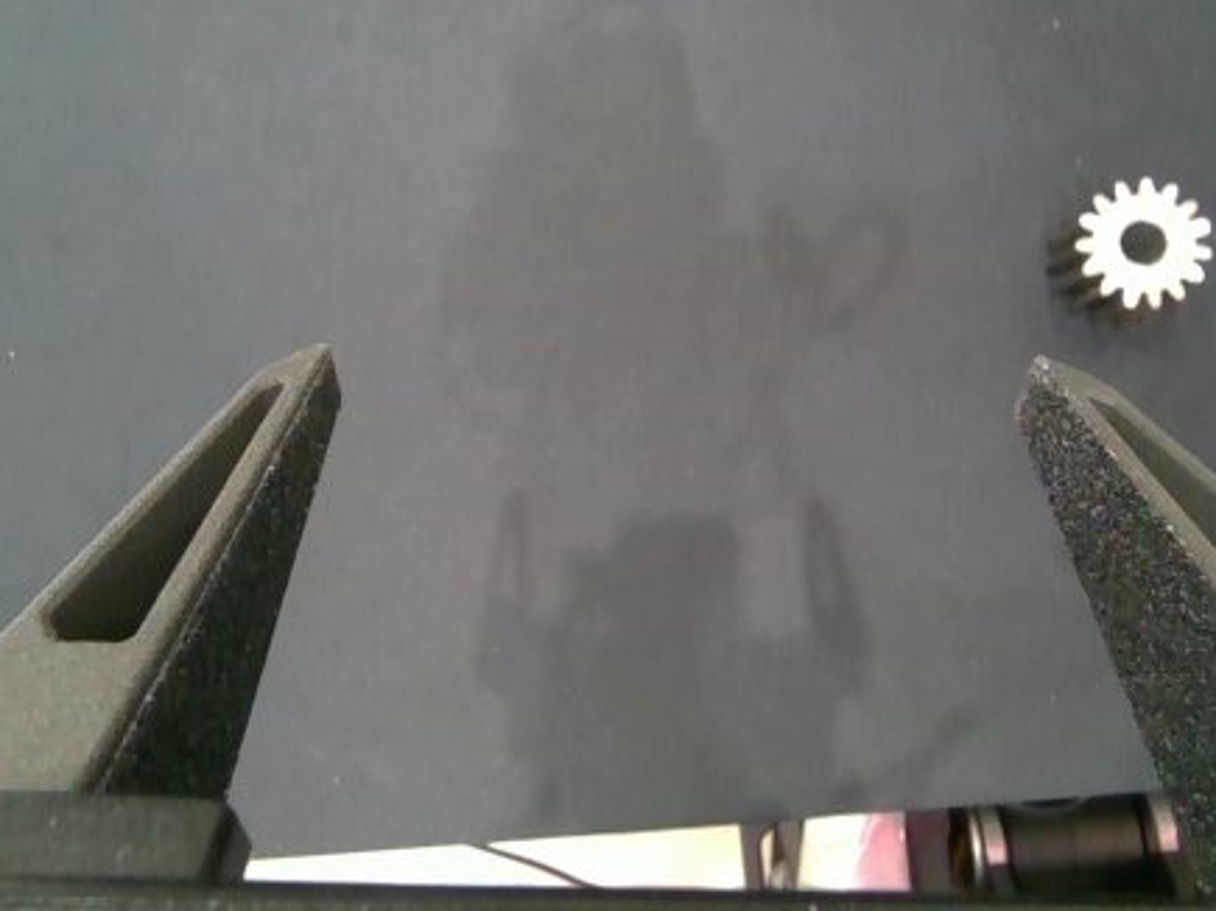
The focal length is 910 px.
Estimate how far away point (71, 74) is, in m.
0.345
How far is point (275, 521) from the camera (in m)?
0.102
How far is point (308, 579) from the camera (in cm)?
32.4
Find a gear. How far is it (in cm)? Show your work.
Location: (1136, 252)
Opposite edges: (1066, 244), (1206, 244)
Span in pixels = 1206 − 1066 = 140 px
True span ≈ 4.4 cm
Distance = focal length × true span ÷ span in pixels = 910 × 4.4 ÷ 140 = 28.6 cm
